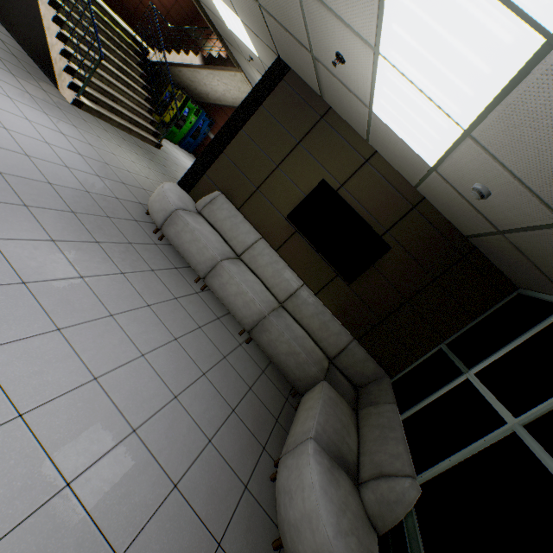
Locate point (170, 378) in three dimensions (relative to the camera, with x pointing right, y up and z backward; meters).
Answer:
(-1.02, -0.98, -2.67)

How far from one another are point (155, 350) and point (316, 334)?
2487 mm

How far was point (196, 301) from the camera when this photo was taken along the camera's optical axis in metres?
3.96

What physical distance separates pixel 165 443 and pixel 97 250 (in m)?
2.25

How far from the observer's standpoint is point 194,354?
3150 mm

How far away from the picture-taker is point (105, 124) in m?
6.36

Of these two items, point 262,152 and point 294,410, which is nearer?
point 294,410

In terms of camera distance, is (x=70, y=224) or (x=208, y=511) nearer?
(x=208, y=511)

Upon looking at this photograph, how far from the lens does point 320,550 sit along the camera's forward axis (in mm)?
1947

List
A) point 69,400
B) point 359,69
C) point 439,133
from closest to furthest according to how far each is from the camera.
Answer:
point 69,400 < point 439,133 < point 359,69

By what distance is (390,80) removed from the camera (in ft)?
8.07

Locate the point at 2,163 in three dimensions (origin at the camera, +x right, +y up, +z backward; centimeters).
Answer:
(-302, 124, -304)

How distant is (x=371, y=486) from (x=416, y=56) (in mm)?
3481

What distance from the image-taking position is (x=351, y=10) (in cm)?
215

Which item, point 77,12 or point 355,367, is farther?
point 77,12

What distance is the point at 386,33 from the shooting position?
203 cm

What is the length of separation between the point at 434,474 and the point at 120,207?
16.5 ft

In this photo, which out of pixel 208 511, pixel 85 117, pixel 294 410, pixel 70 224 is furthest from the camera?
pixel 85 117

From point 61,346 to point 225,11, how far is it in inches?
234

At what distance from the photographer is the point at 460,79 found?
5.92 feet

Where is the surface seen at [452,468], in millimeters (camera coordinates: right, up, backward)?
(1502, -1642, -2361)

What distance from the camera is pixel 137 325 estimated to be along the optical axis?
284 centimetres

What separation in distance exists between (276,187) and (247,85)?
6337mm
